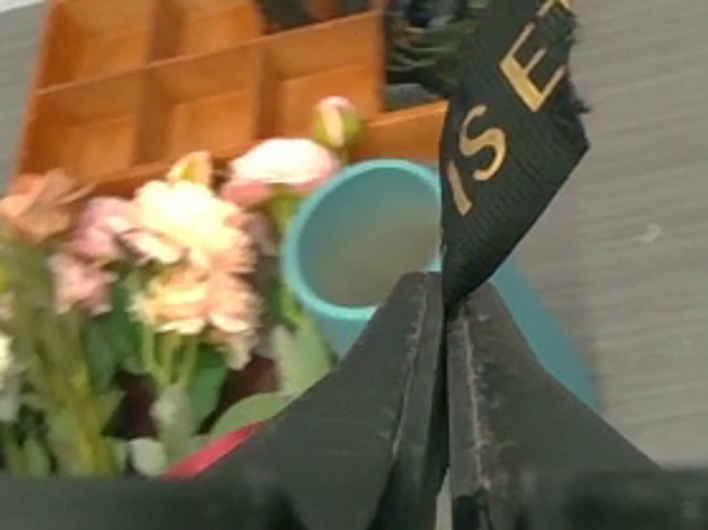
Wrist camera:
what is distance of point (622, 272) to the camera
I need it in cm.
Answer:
approx. 61.2 cm
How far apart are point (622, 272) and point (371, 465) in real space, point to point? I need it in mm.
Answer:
approx. 547 mm
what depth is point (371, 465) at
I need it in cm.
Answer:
approx. 8.7 cm
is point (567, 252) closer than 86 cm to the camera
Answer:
yes
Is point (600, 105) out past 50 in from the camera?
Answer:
no
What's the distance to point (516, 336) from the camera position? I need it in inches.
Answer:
approx. 4.7 in
